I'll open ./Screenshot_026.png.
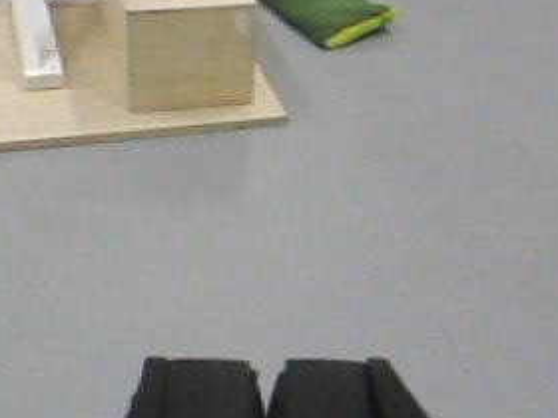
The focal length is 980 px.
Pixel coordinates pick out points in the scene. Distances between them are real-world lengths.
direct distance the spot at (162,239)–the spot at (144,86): 37 cm
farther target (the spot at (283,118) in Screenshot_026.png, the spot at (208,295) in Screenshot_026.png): The spot at (283,118) in Screenshot_026.png
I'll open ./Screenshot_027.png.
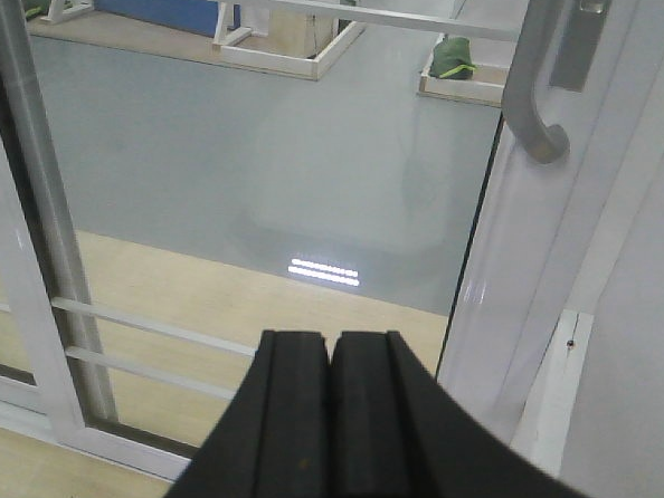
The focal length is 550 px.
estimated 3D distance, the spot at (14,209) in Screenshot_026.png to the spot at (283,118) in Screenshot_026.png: 54 cm
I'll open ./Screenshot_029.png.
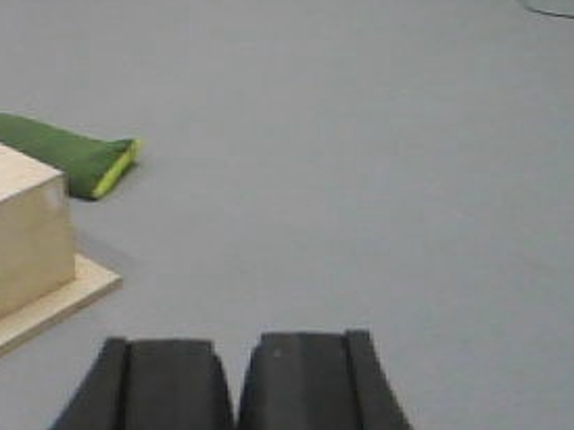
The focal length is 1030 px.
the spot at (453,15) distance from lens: 305 cm
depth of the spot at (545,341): 166 cm
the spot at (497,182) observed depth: 213 cm
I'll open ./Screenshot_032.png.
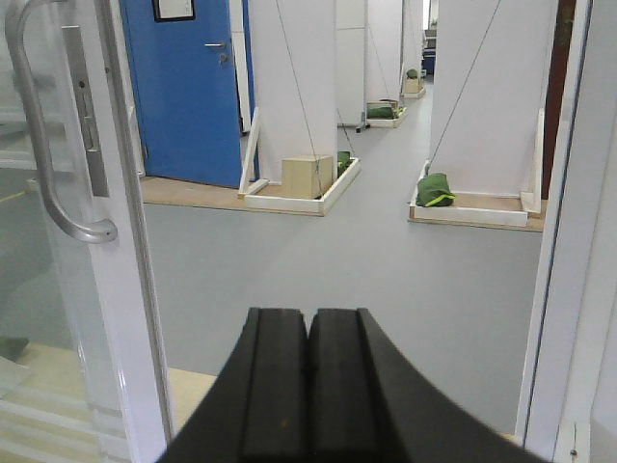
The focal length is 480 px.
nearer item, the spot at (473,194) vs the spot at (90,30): The spot at (90,30)
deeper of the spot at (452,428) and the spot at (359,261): The spot at (359,261)
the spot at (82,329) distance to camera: 76 cm
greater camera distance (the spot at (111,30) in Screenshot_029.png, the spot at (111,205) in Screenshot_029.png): The spot at (111,30) in Screenshot_029.png
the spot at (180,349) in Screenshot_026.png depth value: 128 cm
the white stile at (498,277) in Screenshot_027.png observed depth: 59 cm
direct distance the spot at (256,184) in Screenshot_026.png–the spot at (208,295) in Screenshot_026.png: 30 cm
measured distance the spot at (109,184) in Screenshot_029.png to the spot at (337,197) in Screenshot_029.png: 47 cm
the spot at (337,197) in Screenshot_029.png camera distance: 209 cm
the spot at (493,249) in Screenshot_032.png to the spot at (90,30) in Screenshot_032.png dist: 218 cm
